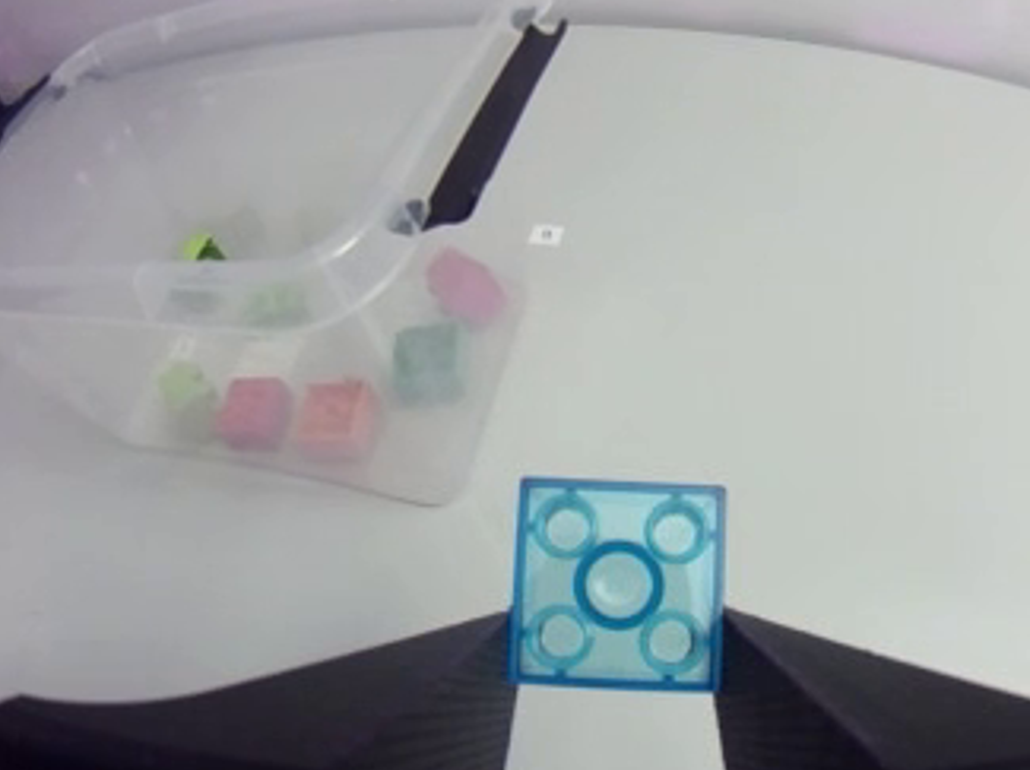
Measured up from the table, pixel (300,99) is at 11.9 cm.
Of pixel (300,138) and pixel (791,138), pixel (300,138) is higher.
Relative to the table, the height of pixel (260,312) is 16.9 cm.
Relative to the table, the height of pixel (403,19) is 15.5 cm.
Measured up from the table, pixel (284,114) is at 11.1 cm.
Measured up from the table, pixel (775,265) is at 0.0 cm.
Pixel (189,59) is 15.2 cm above the table.
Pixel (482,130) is 16.5 cm above the table.
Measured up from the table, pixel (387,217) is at 17.2 cm.
